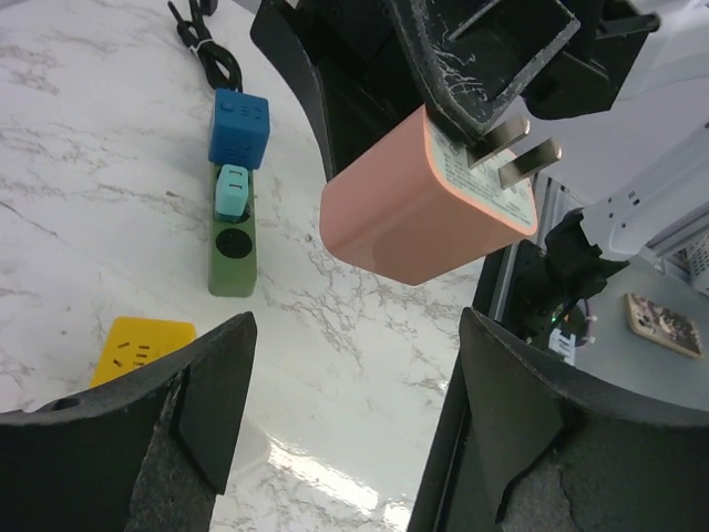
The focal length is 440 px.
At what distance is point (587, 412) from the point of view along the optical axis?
6.6 centimetres

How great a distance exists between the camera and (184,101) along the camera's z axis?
569 millimetres

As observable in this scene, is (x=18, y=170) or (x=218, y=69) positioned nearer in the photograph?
(x=18, y=170)

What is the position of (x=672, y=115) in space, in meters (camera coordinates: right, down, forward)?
(0.493, -0.240, 0.679)

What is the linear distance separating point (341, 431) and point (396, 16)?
38.4 cm

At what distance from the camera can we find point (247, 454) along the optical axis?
1.097 ft

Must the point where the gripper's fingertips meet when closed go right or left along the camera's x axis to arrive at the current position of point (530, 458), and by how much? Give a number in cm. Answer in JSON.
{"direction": "right", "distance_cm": 3.6}

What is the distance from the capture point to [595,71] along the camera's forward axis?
0.237 metres

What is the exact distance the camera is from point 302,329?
46.5 cm

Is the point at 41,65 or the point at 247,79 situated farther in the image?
the point at 247,79

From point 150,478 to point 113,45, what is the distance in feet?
2.184

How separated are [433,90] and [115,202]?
455 millimetres

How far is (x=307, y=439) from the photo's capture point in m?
0.408

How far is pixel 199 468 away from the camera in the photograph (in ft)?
0.321

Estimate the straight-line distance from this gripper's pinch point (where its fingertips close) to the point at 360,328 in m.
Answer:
0.347

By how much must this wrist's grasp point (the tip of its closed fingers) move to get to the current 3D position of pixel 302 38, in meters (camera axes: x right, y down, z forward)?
(-0.021, -0.108, 0.020)

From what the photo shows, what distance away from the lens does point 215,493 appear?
0.357 ft

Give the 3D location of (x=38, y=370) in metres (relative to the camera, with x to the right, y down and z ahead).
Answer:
(-0.266, 0.085, 0.354)

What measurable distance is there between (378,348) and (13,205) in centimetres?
39.3

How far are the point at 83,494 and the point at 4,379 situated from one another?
14.88 inches

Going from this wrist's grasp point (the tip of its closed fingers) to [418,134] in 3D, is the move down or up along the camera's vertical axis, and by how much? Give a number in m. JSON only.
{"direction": "up", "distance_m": 0.048}

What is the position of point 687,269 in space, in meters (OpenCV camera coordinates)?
(0.628, 0.004, 0.827)

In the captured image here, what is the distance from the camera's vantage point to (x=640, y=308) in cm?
69.1

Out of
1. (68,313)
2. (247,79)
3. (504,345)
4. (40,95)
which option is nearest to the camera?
(504,345)

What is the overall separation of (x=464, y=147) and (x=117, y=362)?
29.3 cm

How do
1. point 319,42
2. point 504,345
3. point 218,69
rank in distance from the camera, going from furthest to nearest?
point 218,69, point 319,42, point 504,345

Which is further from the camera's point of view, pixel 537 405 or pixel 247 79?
pixel 247 79
